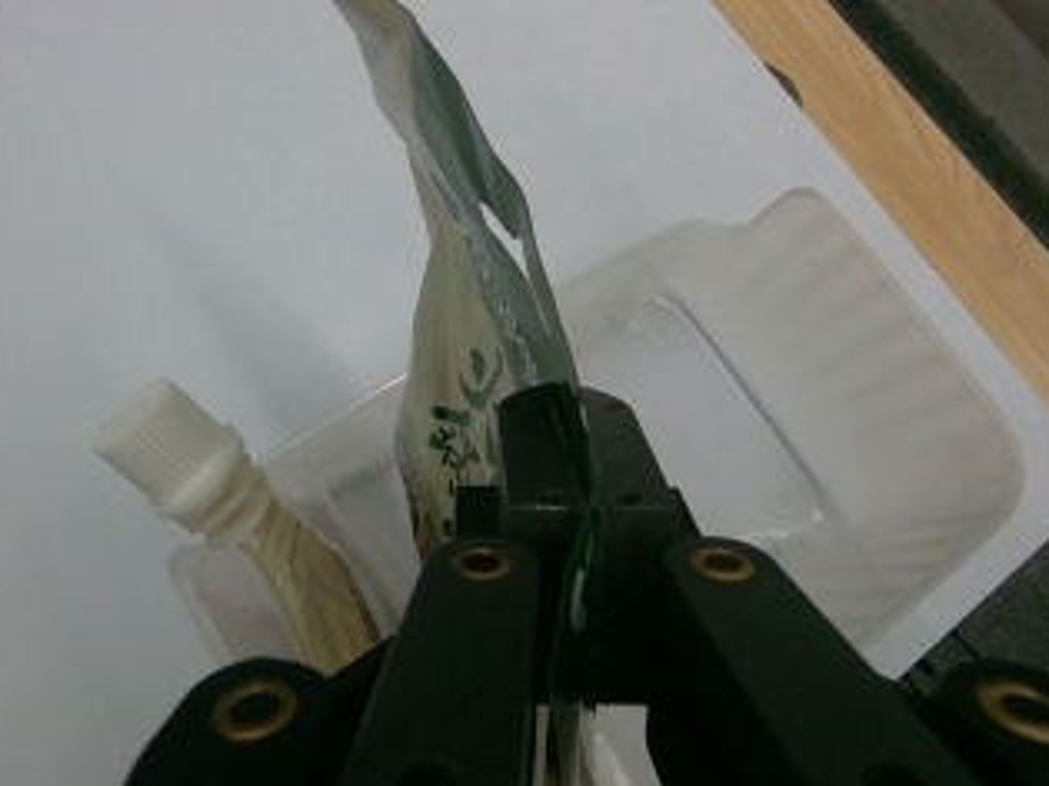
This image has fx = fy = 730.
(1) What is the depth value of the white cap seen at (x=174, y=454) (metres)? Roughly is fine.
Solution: From the lens, the white cap seen at (x=174, y=454) is about 0.12 metres away.
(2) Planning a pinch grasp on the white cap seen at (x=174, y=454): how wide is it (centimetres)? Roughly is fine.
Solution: The real-world width of the white cap seen at (x=174, y=454) is close to 2 centimetres.
